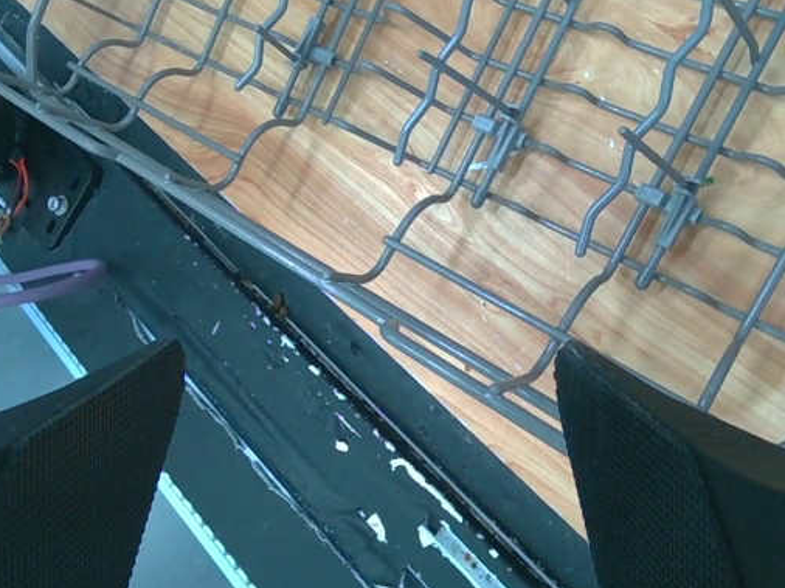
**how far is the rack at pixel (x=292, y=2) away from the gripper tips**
Looks like 29.6 cm.

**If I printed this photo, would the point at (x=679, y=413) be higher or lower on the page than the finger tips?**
In the photo, the point at (x=679, y=413) appears lower than the finger tips.

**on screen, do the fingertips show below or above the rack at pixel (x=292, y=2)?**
The fingertips appear below the rack at pixel (x=292, y=2) in the picture.

